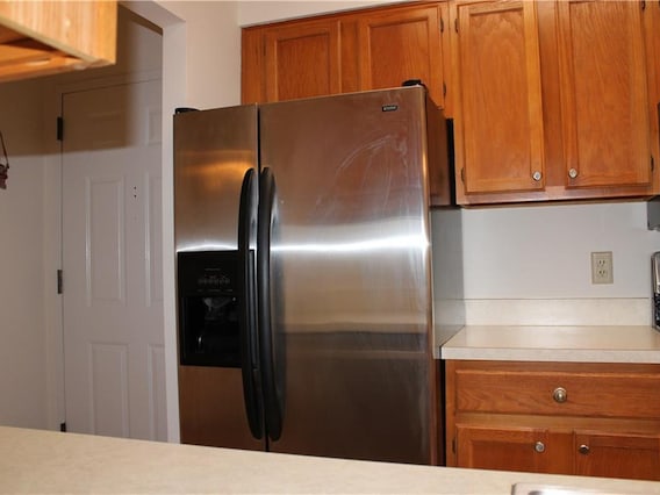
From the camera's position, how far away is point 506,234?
7.83 ft

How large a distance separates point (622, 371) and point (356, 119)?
3.65 feet

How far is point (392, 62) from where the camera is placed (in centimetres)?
224

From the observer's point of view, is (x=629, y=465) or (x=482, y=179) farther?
(x=482, y=179)

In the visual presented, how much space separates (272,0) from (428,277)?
57.0 inches

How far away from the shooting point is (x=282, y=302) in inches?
68.8

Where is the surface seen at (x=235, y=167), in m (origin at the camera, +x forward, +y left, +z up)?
(1.83, 0.31, 0.26)

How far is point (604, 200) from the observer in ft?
7.07

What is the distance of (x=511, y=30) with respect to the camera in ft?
6.85

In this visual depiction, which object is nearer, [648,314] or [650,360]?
[650,360]

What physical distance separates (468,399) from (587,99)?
3.83 feet

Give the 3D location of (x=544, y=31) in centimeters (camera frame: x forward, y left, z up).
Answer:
(208, -80, 81)

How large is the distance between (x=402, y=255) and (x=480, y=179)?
630 mm

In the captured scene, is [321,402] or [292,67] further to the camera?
[292,67]

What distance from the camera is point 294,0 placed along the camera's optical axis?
7.68 ft

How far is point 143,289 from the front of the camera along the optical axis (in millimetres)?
2779

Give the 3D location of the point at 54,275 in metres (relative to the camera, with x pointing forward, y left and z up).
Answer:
(2.97, 1.46, -0.15)

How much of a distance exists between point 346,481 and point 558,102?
5.80 feet

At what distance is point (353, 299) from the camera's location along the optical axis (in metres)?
1.70

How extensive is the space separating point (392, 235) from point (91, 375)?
2.00 meters

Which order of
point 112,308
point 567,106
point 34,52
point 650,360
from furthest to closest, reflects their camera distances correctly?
1. point 112,308
2. point 567,106
3. point 650,360
4. point 34,52

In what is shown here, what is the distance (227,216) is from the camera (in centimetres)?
182

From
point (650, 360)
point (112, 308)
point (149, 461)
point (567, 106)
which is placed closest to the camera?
point (149, 461)
